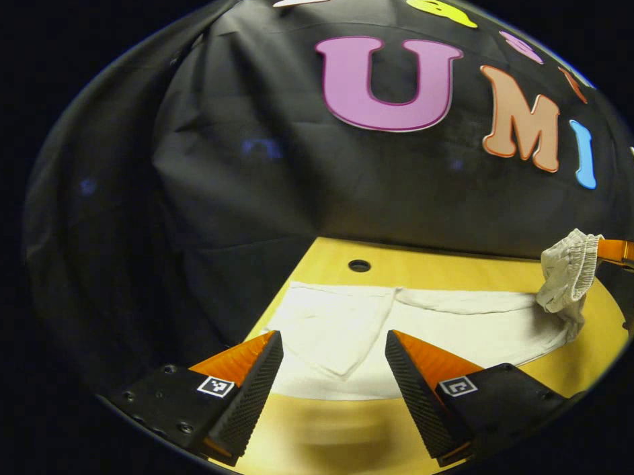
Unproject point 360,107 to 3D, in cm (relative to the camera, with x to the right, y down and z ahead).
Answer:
(8.2, -30.8, 36.3)

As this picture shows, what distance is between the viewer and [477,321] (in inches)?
10.64

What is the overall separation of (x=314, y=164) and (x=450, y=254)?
0.428m

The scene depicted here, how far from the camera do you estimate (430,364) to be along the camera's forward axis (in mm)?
83

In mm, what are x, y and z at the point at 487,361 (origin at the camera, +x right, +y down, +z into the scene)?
(244, 208, 188)

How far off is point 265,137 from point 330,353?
0.493 metres

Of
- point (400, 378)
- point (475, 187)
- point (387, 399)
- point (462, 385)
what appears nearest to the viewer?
point (462, 385)

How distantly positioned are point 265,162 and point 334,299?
369 millimetres

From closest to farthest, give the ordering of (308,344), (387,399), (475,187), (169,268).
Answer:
(387,399) → (308,344) → (475,187) → (169,268)

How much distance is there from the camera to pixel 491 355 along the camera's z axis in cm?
19.6

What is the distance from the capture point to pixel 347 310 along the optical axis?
33.1 centimetres

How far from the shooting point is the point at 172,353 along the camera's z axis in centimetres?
44.3

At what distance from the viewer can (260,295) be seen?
1.980 ft

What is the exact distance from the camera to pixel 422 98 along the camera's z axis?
31.0 centimetres

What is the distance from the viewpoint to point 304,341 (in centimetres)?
27.3

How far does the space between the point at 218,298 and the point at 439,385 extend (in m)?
0.644

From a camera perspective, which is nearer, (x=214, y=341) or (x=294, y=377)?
(x=294, y=377)

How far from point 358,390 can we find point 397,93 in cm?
56.7

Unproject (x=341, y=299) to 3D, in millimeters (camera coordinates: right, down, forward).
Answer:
(41, 122, 358)

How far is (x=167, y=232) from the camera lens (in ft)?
1.520

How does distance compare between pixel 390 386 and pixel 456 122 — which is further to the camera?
pixel 456 122

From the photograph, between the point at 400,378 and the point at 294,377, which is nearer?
the point at 400,378

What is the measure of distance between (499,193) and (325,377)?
0.554m
